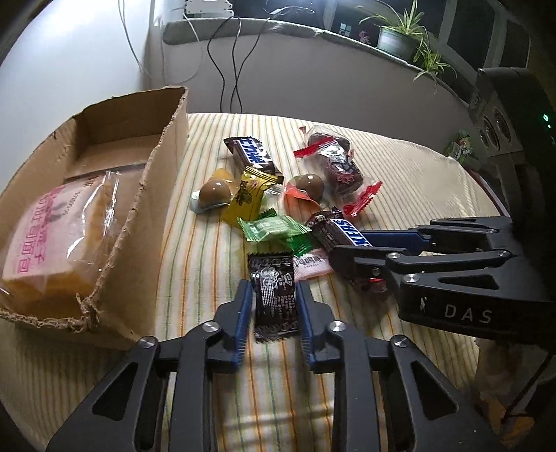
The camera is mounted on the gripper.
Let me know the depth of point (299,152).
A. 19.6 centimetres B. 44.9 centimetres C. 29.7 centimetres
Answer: A
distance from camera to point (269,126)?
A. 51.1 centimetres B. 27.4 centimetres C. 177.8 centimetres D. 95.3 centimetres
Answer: B
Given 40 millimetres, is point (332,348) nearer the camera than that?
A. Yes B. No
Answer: B
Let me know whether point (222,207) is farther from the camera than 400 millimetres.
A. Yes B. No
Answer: B
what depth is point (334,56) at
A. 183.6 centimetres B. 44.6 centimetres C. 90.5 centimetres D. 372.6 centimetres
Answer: B
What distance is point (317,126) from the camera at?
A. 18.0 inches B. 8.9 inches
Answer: B
